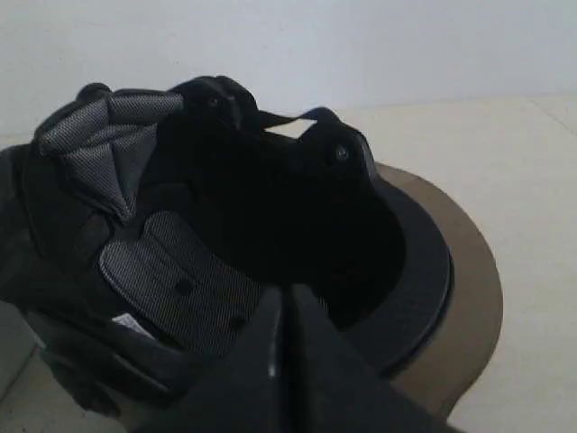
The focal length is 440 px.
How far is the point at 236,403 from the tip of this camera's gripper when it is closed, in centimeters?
5.5

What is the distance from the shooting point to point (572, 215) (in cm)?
43.7

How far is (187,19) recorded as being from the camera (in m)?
0.603

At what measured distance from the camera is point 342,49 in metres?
0.634

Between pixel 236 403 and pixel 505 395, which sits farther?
pixel 505 395

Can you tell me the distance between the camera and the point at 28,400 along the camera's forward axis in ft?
1.017

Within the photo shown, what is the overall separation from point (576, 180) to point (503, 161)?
76mm

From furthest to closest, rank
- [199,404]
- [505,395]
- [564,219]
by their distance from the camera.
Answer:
[564,219], [505,395], [199,404]

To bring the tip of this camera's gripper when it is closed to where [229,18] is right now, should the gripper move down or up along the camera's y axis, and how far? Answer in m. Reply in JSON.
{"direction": "up", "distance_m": 0.272}

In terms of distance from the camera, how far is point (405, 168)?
53.0 cm

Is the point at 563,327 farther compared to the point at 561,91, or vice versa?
the point at 561,91

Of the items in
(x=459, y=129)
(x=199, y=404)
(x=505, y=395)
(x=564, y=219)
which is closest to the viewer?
(x=199, y=404)

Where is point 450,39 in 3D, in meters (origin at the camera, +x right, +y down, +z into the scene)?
(0.230, -0.221, 0.631)

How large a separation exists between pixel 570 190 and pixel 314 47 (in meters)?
0.367

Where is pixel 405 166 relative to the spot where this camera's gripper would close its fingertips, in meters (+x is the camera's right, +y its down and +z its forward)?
(0.142, -0.068, 0.414)

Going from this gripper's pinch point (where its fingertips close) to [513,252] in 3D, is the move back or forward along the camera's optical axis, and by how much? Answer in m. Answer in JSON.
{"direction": "forward", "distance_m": 0.280}

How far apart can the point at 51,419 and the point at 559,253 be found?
1.375 ft

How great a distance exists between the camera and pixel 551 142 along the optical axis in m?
0.559

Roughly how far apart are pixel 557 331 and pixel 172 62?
55.7 centimetres

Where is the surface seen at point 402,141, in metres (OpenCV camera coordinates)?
(0.152, -0.073, 0.587)

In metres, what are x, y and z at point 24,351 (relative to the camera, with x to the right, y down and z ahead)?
(-0.199, 0.117, 0.340)

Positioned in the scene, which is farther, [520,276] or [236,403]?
[520,276]

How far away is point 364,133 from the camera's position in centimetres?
61.5

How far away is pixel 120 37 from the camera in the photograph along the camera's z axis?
0.614 m

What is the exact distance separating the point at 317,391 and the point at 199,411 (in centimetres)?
1.8

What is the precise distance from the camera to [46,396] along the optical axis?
31.2 cm

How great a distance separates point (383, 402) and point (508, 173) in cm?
50.3
